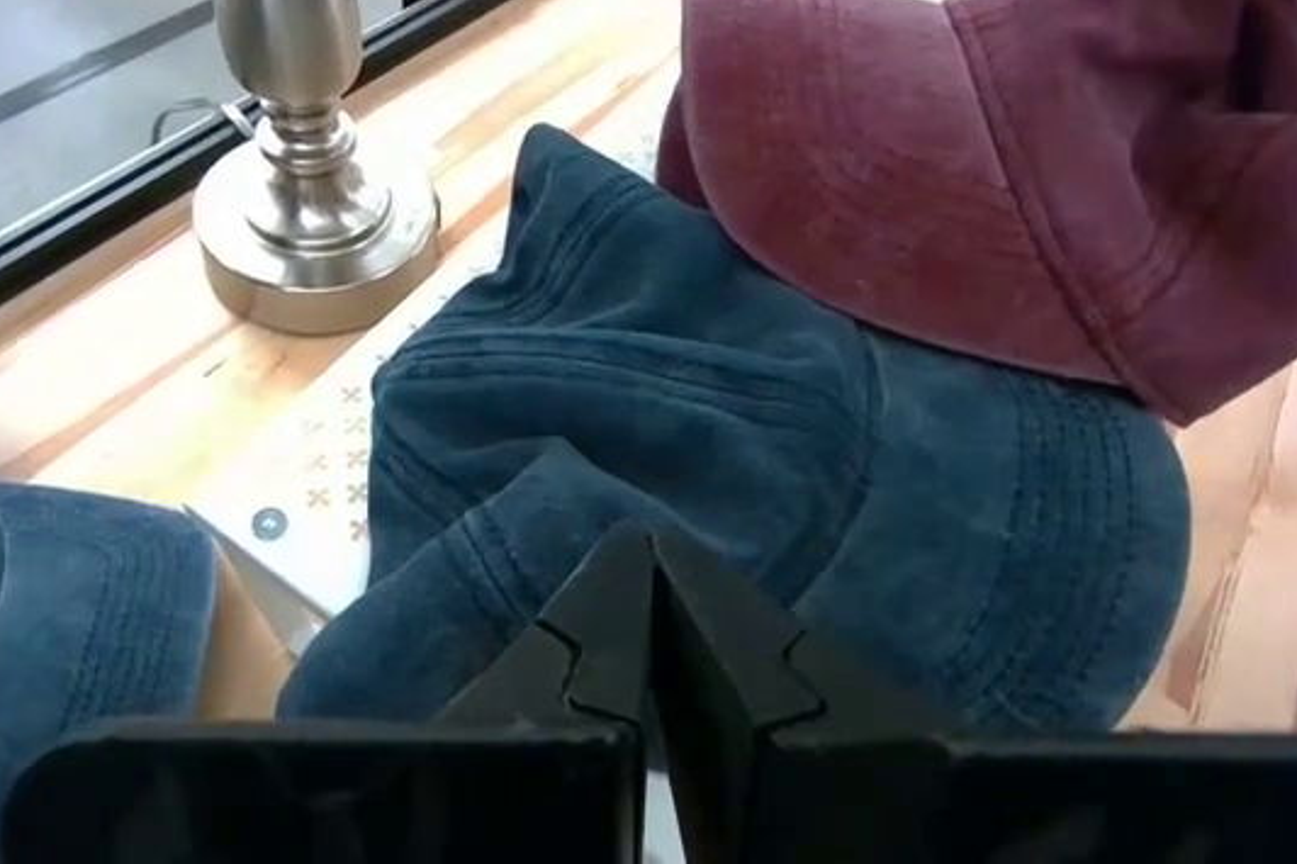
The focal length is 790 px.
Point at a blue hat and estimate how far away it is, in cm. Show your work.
Pixel: (938, 490)
Edge pixels: (376, 410), (1160, 642)
Apparent span = sqrt((1160 - 376)^2 + (642 - 410)^2) = 818 px
Actual span: about 20.5 cm
Depth = focal length * actual span / apparent span = 790 * 20.5 / 818 = 19.8 cm
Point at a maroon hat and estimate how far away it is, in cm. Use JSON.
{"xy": [1025, 166], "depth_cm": 19.8}
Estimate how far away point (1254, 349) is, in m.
0.197
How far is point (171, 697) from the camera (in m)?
0.290
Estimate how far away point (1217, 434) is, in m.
0.478
